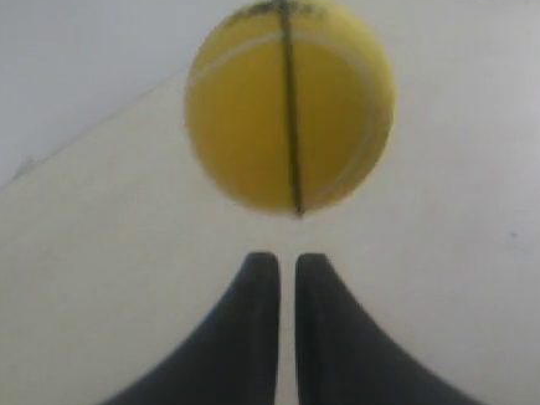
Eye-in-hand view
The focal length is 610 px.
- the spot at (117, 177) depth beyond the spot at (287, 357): 39 centimetres
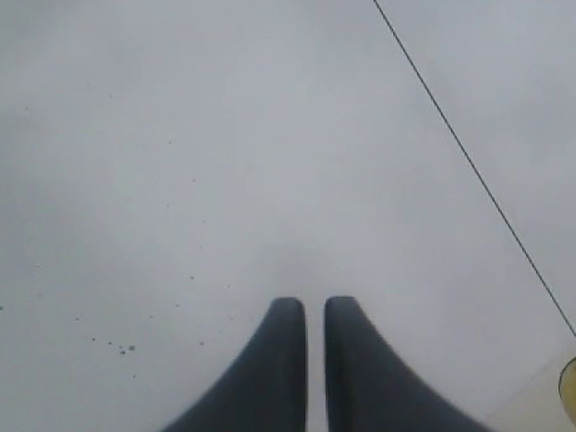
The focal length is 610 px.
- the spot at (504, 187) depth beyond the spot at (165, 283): 10 centimetres
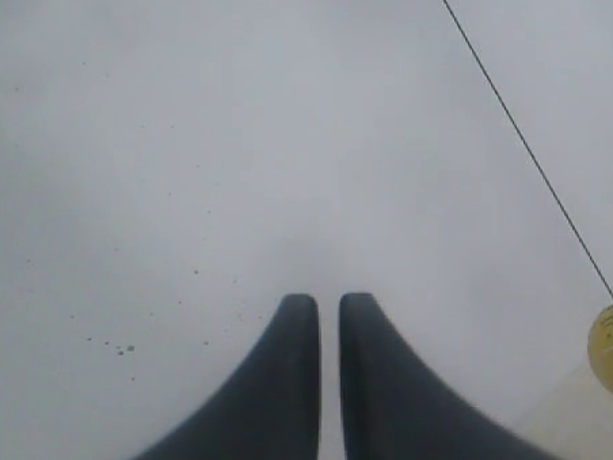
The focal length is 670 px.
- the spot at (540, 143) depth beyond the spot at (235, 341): 10 centimetres
